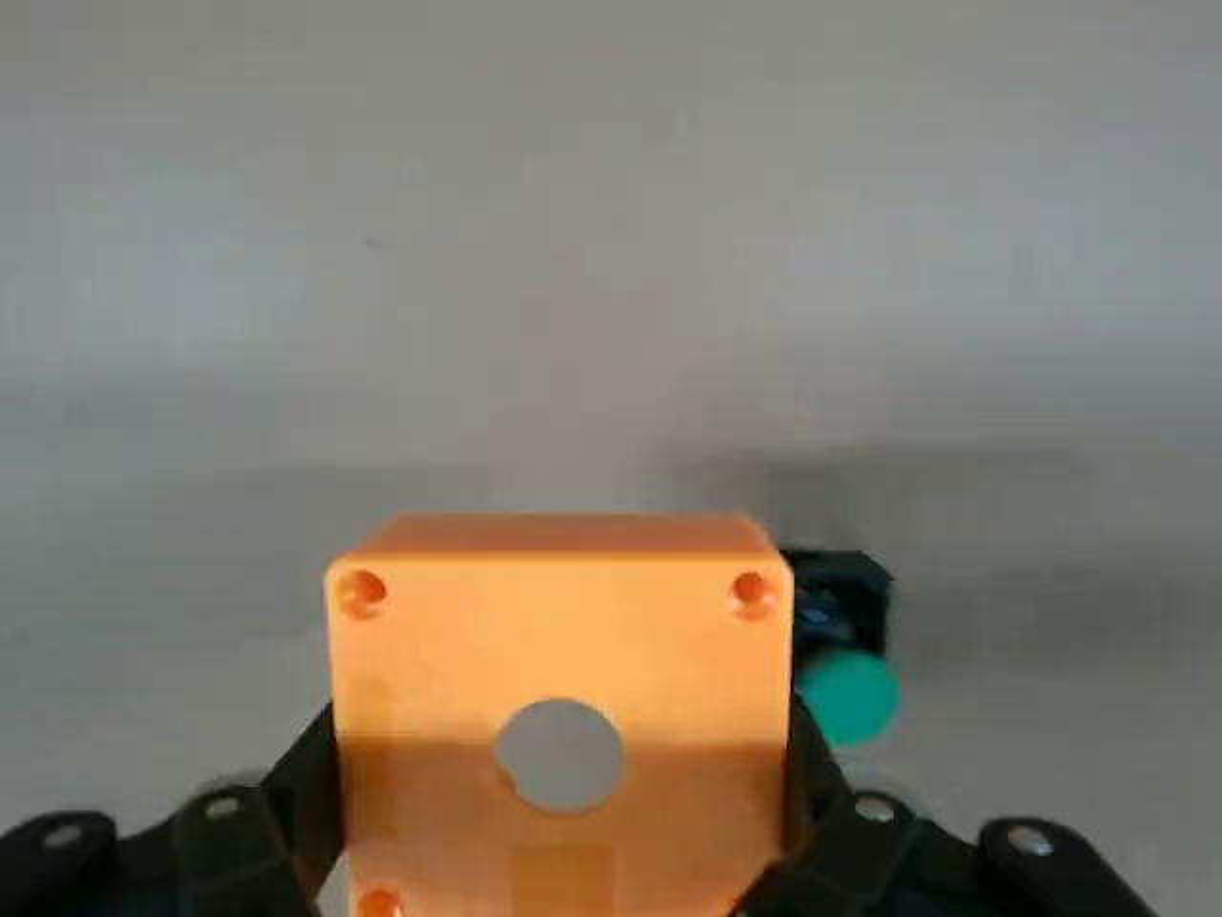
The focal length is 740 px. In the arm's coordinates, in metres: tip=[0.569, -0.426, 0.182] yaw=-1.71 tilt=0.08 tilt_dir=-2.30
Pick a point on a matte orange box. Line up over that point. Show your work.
Matte orange box: at (564, 660)
Going straight down, the gripper lands at: (575, 709)
Offset right in the picture ≈ -0.001 m
Offset up in the picture ≈ 0.025 m
Picture right, in the arm's axes = (cos(yaw), sin(yaw)) = (cos(-1.71), sin(-1.71)) = (-0.139, -0.990)
Picture up, in the arm's axes = (-sin(yaw), cos(yaw)) = (0.990, -0.139)
Move = offset right × picture right + offset up × picture up = -0.001 × (-0.139, -0.990) + 0.025 × (0.990, -0.139) = (0.025, -0.002) m
Goal = tip + move = (0.569, -0.426) + (0.025, -0.002) = (0.594, -0.428) m
Length of the move = √(0.025² + (-0.002)²) = 0.025 m
Lined up before the move (within 0.02 m)? 0.025 ≥ 0.02, so no
